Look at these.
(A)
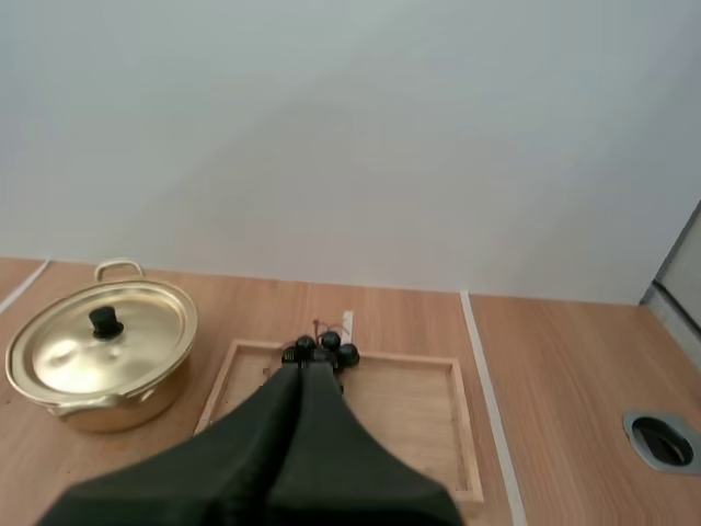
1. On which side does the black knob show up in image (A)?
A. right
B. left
B.
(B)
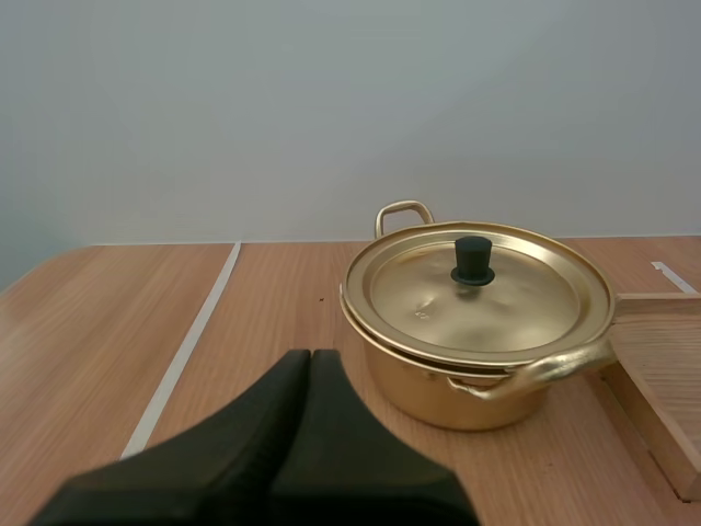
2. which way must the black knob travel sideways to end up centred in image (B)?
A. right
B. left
B.
